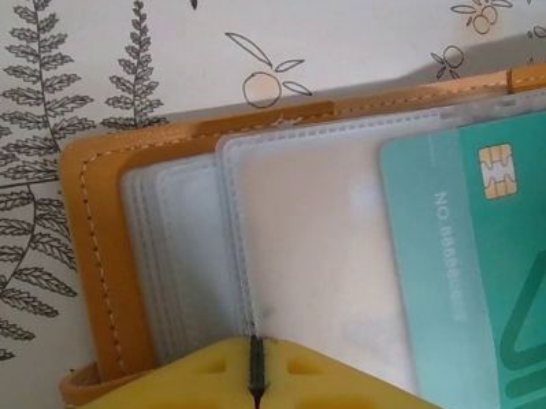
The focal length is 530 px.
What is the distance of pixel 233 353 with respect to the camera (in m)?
0.085

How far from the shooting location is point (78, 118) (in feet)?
0.323

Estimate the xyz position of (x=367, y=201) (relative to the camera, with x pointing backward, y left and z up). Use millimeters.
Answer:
(-105, -18, 1)

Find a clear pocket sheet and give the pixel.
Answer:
[309, 241]

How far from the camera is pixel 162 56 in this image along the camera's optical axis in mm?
104

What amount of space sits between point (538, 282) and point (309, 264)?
5.3 centimetres

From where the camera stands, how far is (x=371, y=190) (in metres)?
0.105

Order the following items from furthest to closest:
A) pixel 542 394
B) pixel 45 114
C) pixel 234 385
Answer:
pixel 542 394, pixel 45 114, pixel 234 385

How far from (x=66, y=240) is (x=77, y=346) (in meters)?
0.020

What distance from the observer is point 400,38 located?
12.6 centimetres

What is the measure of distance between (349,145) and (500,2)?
69 millimetres

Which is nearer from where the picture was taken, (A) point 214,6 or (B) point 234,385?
(B) point 234,385

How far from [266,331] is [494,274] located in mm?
51

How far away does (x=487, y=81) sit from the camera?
12.2 cm

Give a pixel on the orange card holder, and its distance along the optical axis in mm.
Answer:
(93, 256), 96 mm

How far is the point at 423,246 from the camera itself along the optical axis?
0.109 metres

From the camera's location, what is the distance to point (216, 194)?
0.098 meters

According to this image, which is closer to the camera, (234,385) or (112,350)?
(234,385)

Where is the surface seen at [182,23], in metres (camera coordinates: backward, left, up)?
(-0.105, 0.018, 0.037)
